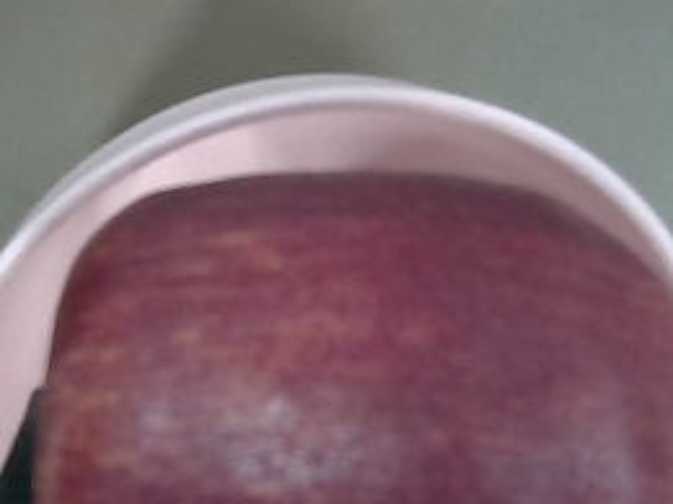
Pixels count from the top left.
**What distance separates the surface at (601,91) from the camera in inches?**
8.9

**Checking: how far is the surface at (50,169) from my camera right now in inches?**
8.4

**Can you see whether the surface at (606,469) or the surface at (63,125) is farther from the camera?**
surface at (63,125)

**More than 2 in between the camera and the surface at (363,422)? Answer yes or no.**
yes

**distance from camera to the surface at (581,427) in inches?**
4.3

